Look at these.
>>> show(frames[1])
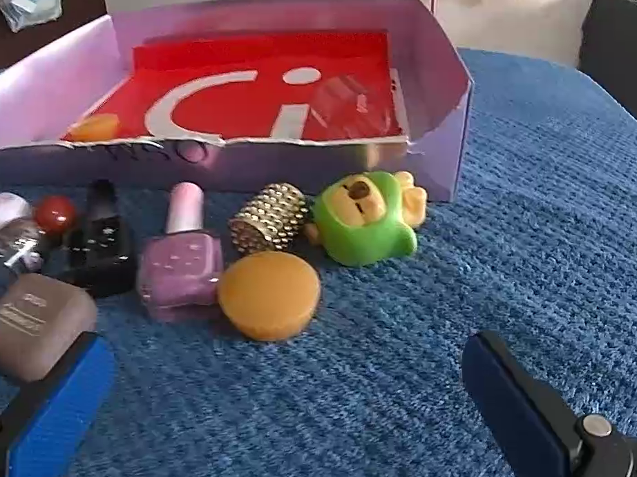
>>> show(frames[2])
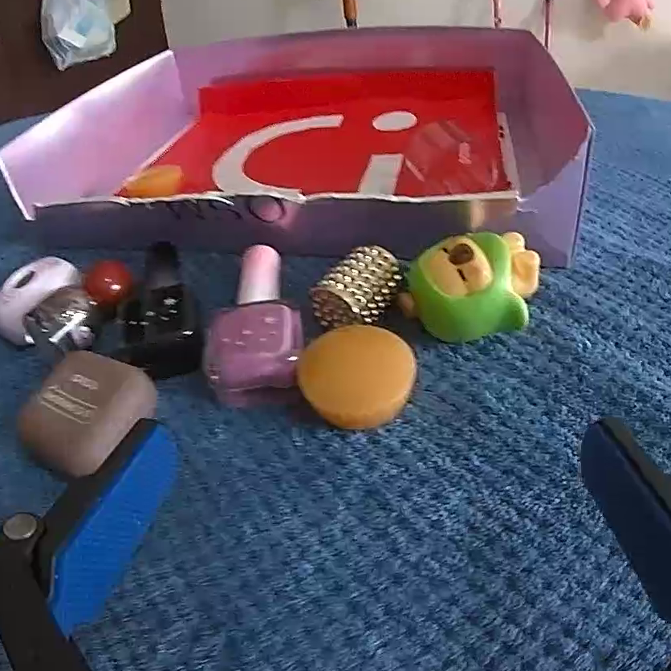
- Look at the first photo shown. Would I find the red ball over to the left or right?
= left
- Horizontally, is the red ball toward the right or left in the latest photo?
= left
